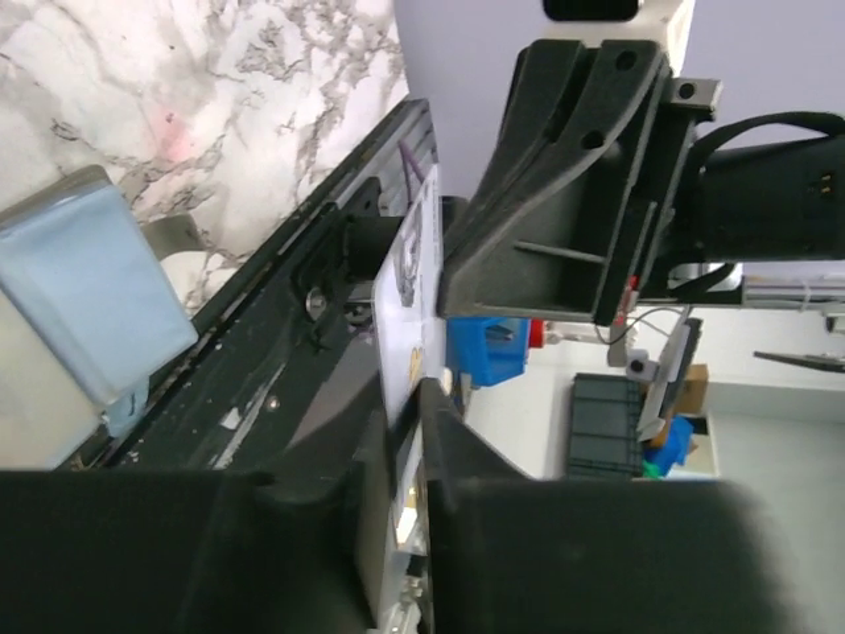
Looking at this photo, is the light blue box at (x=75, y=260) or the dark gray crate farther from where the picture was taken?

The dark gray crate.

